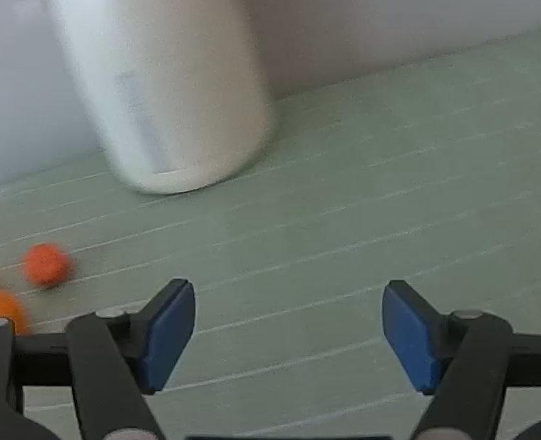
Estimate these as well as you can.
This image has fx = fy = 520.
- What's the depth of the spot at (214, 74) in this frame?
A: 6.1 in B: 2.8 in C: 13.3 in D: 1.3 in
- C
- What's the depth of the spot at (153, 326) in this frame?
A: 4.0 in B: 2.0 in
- A
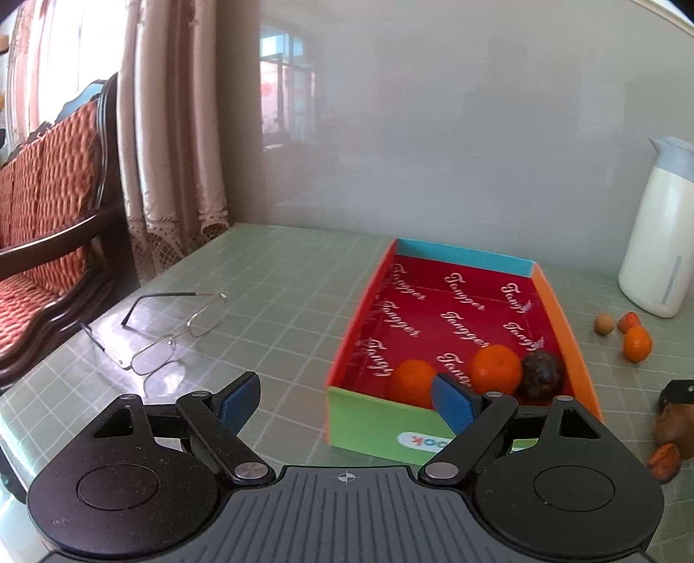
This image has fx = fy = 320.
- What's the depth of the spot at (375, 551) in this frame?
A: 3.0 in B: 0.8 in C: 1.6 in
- C
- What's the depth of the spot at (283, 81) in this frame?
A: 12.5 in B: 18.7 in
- B
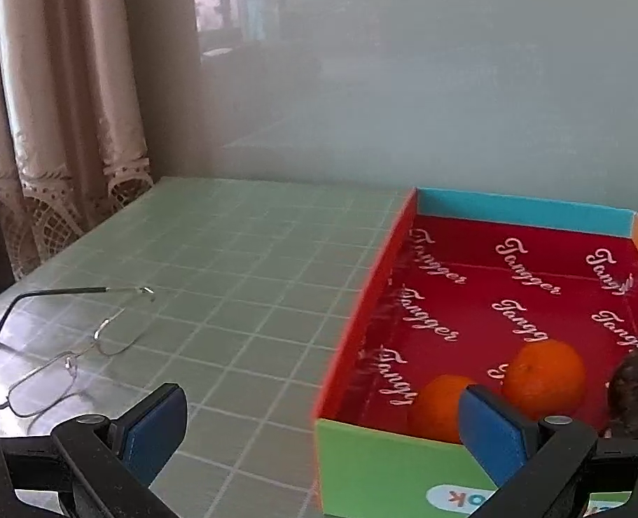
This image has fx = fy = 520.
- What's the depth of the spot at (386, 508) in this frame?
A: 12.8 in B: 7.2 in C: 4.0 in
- B
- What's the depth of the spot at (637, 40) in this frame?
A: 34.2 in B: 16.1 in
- B
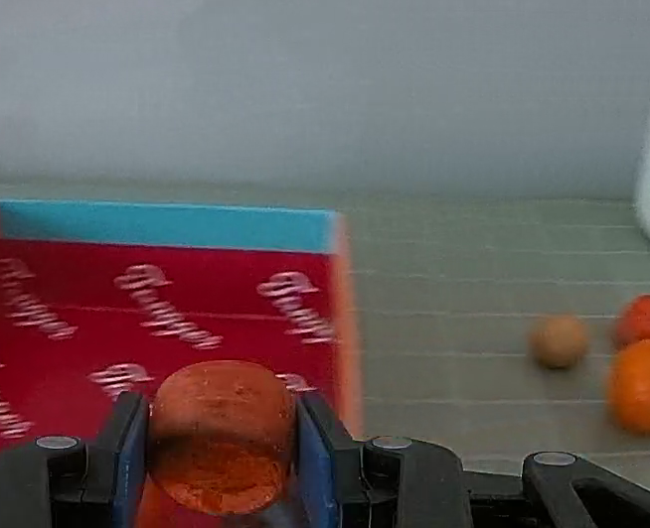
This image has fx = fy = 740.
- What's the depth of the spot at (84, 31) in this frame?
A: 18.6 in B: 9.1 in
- A
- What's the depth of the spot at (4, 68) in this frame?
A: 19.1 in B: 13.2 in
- A
